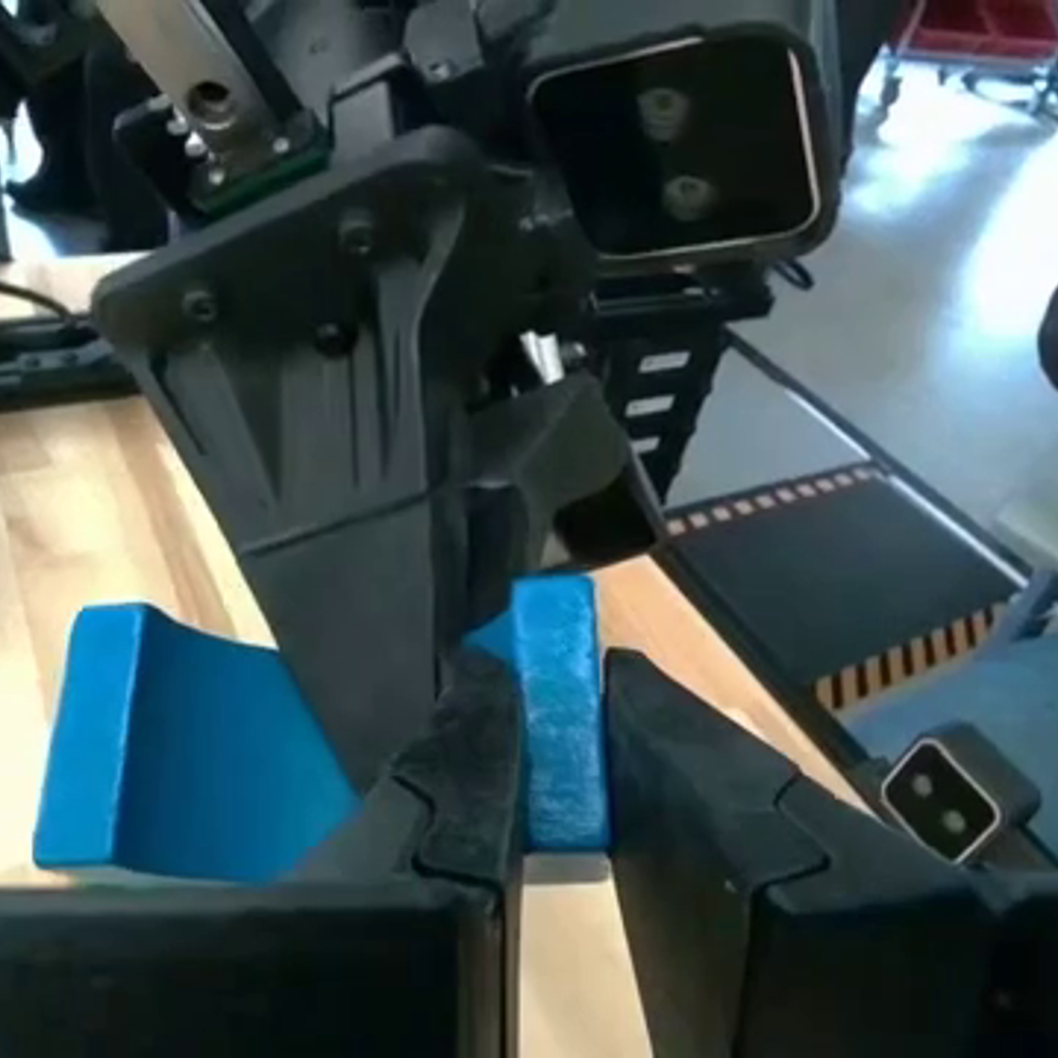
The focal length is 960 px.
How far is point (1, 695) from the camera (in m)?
0.40
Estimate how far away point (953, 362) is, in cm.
257.9
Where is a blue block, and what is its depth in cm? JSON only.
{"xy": [553, 715], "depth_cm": 9.9}
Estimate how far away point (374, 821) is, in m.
0.07
